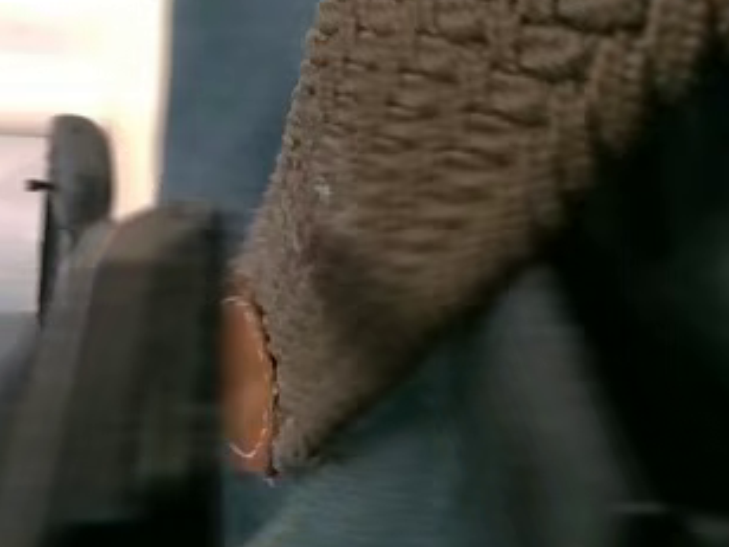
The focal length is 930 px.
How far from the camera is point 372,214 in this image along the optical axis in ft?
0.28

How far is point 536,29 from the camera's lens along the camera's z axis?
6.6cm

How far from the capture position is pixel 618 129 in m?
0.07

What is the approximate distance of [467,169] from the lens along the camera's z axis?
0.07 metres

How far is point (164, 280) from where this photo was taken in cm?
7.3

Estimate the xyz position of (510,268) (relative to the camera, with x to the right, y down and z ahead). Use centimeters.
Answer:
(1.1, -0.1, 7.5)

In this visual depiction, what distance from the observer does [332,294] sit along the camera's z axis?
0.09 meters

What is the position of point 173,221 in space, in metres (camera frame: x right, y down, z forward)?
(-0.017, -0.005, 0.082)

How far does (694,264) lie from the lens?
74mm

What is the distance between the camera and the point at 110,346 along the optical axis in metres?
0.07

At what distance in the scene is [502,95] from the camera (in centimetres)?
6.9

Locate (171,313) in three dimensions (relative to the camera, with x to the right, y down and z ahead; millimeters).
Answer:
(-15, 3, 69)

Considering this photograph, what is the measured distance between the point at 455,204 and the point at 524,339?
0.47 inches
